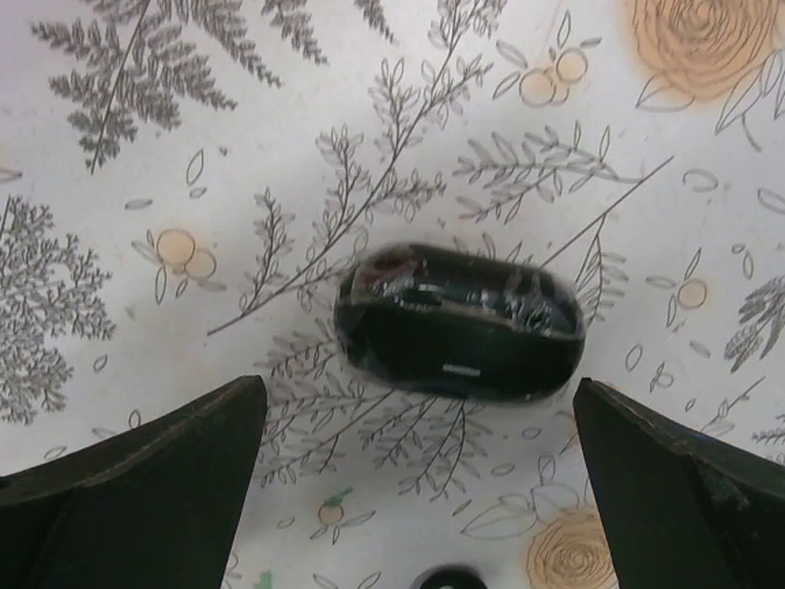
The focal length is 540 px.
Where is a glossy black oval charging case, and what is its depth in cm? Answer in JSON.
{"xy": [434, 321], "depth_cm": 13.0}
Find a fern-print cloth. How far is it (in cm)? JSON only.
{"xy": [207, 150], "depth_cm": 13.7}
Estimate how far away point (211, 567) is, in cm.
11.5
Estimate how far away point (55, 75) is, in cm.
12.9
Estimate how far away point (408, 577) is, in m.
0.182
